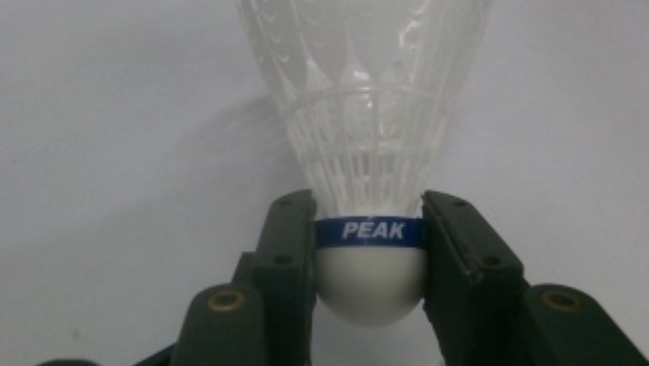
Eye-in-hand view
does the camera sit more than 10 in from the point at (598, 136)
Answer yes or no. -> No
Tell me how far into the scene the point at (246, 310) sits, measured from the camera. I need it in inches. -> About 2.5 in from the camera.
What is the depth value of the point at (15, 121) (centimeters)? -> About 11.8 cm from the camera.
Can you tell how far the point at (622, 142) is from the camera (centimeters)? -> 19.6 cm.
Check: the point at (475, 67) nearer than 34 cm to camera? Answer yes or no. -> Yes
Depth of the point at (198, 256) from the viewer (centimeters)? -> Its depth is about 11.9 cm.
